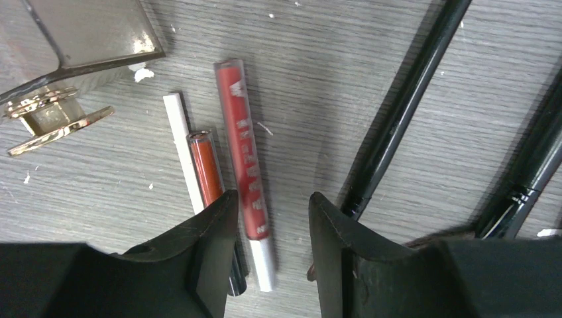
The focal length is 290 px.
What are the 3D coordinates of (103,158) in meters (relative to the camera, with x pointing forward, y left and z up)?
(0.160, 0.098, 0.003)

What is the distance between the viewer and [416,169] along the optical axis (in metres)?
0.144

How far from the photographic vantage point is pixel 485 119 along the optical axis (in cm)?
13.1

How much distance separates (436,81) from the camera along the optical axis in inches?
4.97

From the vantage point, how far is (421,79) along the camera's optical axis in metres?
0.120

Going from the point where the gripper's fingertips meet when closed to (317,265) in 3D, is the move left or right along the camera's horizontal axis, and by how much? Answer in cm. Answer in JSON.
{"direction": "right", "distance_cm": 1.9}

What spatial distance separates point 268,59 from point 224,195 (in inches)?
2.58

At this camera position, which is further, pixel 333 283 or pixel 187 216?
pixel 187 216

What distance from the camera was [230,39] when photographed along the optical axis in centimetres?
12.8

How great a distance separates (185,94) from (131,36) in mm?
37

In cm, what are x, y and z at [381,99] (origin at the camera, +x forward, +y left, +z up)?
(13.2, -4.8, 2.9)

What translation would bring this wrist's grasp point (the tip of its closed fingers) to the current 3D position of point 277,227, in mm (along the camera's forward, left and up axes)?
(18, -3, -20)

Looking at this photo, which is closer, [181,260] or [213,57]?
[181,260]

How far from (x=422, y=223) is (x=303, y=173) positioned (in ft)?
0.236

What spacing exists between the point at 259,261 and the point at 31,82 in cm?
13.4

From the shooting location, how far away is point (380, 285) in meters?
0.051

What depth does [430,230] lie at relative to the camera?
15.8 cm

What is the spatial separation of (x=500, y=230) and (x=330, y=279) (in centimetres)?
10.9

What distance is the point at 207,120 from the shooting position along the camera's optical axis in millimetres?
145

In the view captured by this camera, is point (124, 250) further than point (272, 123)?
Yes

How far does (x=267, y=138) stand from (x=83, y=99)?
0.097 m

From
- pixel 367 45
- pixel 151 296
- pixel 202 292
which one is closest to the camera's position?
pixel 151 296

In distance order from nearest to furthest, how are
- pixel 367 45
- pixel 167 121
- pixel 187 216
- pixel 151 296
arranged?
pixel 151 296, pixel 367 45, pixel 167 121, pixel 187 216

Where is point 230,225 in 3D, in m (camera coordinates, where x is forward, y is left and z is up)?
(0.119, 0.020, -0.026)

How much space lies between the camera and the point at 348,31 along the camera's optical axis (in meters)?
0.122

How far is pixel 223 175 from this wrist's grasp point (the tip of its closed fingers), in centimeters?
3.0

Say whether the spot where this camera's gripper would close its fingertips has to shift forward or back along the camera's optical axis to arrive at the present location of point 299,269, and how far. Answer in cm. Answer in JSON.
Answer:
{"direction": "forward", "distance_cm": 3.0}
